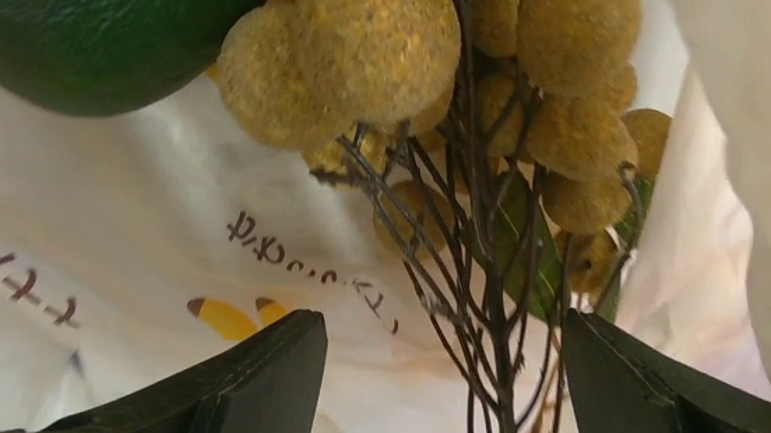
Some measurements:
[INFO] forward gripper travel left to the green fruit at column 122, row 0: 0.6 cm
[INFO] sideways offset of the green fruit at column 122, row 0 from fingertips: left: 5.0 cm
